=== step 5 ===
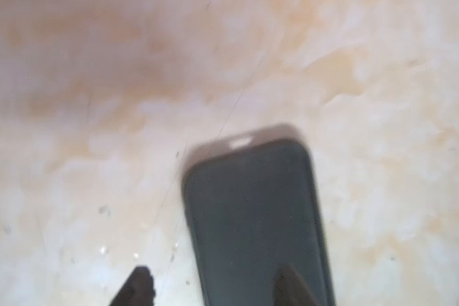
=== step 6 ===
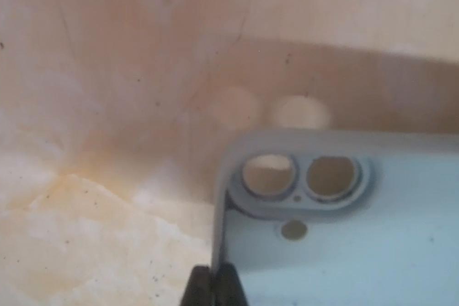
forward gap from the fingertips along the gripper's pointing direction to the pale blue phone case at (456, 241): 10 millimetres
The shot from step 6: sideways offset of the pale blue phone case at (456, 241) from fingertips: Right by 81 millimetres
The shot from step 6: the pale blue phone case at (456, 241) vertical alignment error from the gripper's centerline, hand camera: Up by 6 millimetres
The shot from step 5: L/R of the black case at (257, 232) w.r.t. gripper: Right
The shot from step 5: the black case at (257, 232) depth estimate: 169 millimetres
